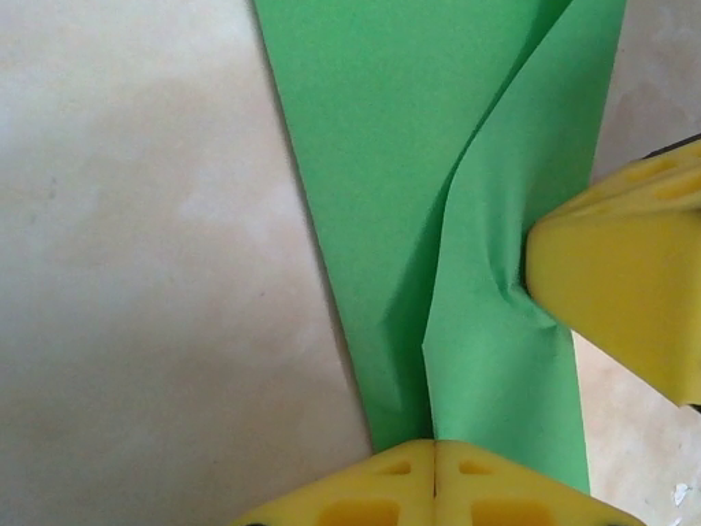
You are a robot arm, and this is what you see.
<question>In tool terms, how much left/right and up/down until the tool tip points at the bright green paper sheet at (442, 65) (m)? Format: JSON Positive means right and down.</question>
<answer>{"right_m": 0.001, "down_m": -0.063}</answer>
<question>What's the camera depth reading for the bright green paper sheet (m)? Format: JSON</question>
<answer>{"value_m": 0.095}</answer>
